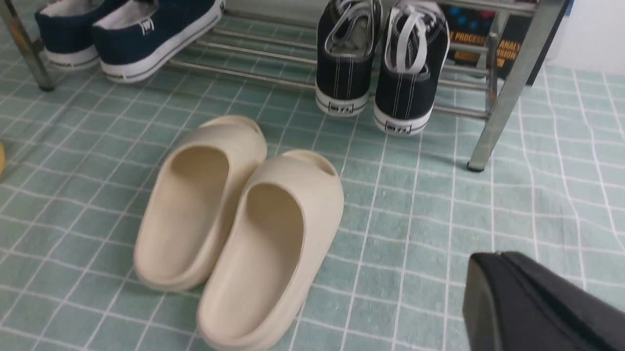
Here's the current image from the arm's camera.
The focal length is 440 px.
Which is more close to camera, the surface at (552, 183) or the surface at (154, 83)?
[A] the surface at (552, 183)
[B] the surface at (154, 83)
A
Let me know how far beyond the surface at (214, 286) the surface at (442, 241) sits along the viewing direction.
[A] 33 cm
[B] 7 cm
[C] 16 cm
[D] 3 cm
B
Guess how far the surface at (549, 133) is from the lens.
[A] 40 cm
[B] 25 cm
[C] 64 cm
[D] 16 cm
C
Estimate, in the real 3D scene, the distance from the surface at (549, 133) to the surface at (154, 83).
[A] 30 cm
[B] 62 cm
B
Quick one: depth of the surface at (547, 133)?
[A] 64 cm
[B] 43 cm
[C] 29 cm
A
Give an estimate of the distance between the surface at (214, 286) and the surface at (442, 241).
[A] 7 cm
[B] 51 cm
[C] 14 cm
[D] 26 cm
D
Range to the surface at (24, 150)?
[A] 119 cm
[B] 62 cm
[C] 17 cm
[D] 33 cm
B
